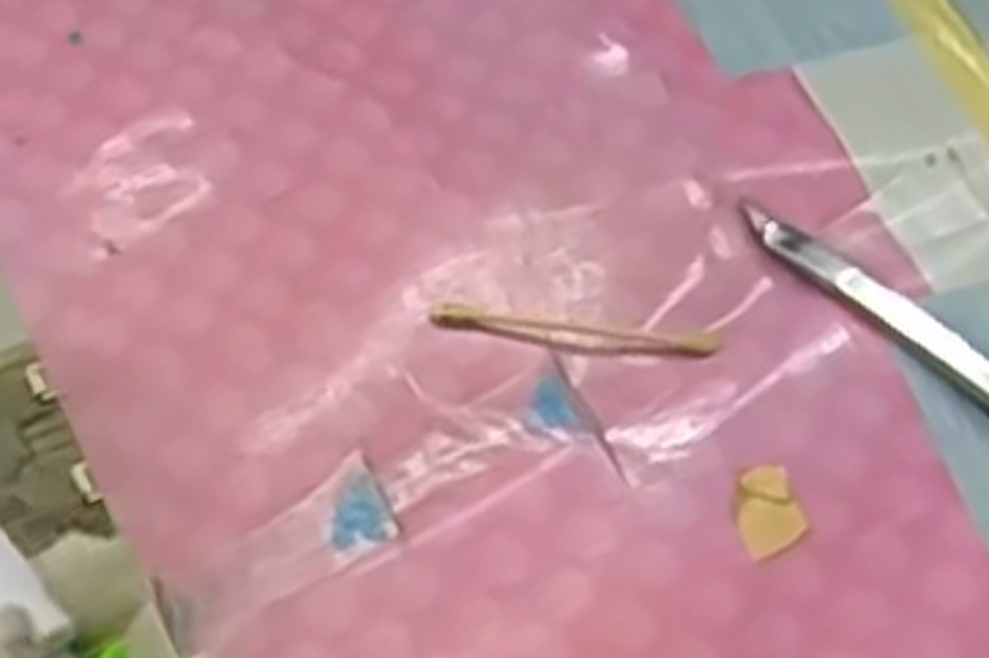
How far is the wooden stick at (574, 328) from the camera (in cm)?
43.1
